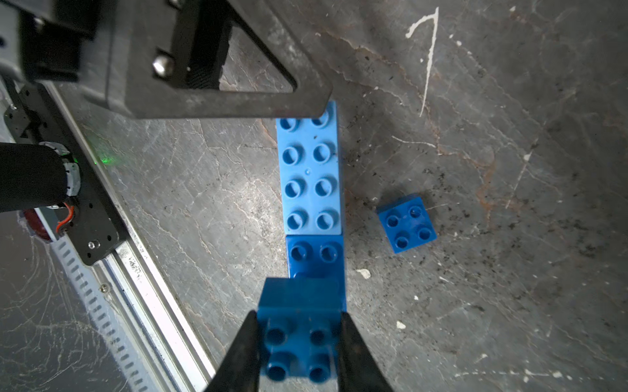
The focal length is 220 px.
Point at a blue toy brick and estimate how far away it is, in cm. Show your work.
Pixel: (308, 147)
Edges: (279, 172), (339, 167)
Size in the image = √((339 - 279)² + (172 - 167)²) = 60 px
Physical size ≈ 3.1 cm
Depth = focal length × physical size / size in the image = 220 × 3.1 / 60 = 11.4 cm
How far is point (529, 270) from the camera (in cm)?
16.4
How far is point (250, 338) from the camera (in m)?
0.077
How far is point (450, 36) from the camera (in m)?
0.157
